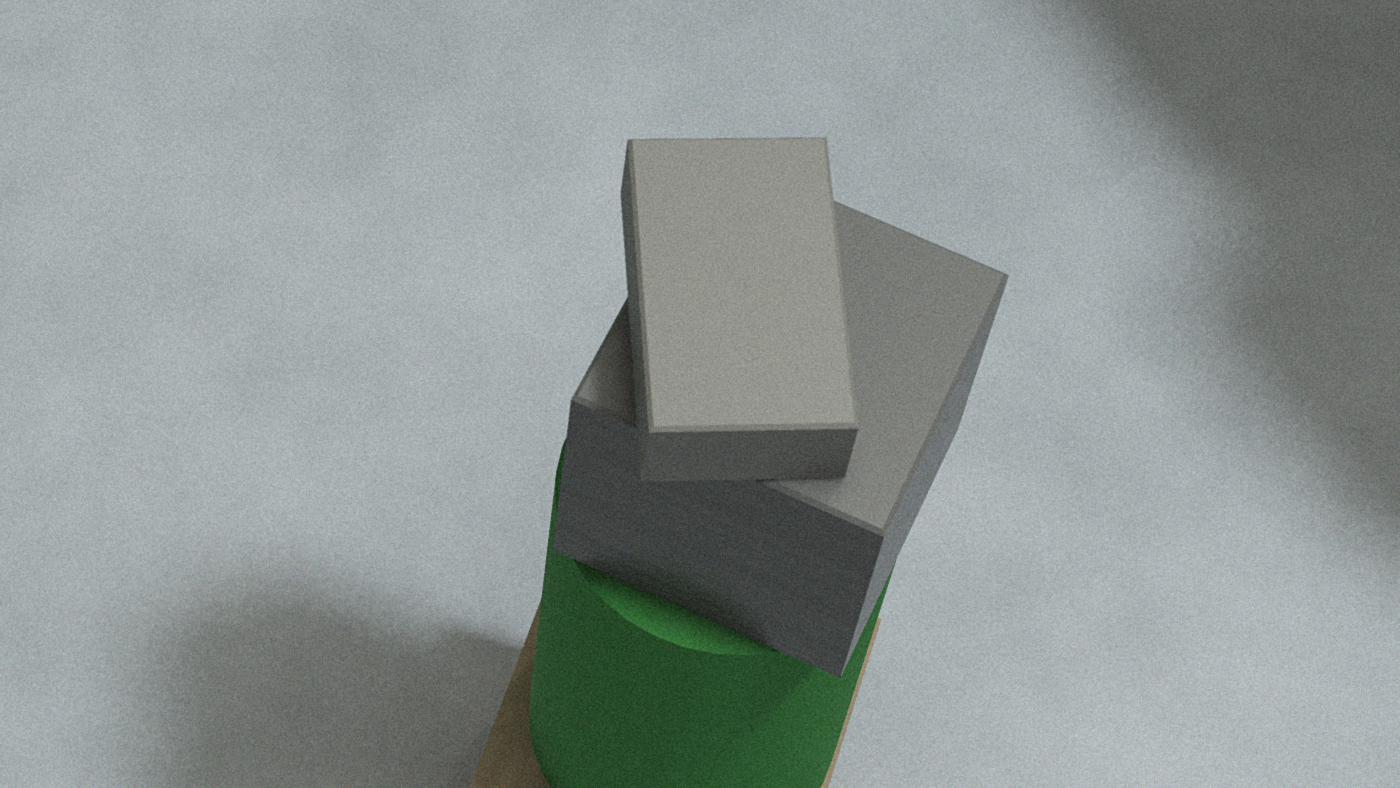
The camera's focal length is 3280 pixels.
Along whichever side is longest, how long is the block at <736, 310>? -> 0.042 m
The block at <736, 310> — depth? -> 0.382 m
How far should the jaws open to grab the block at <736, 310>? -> 0.025 m
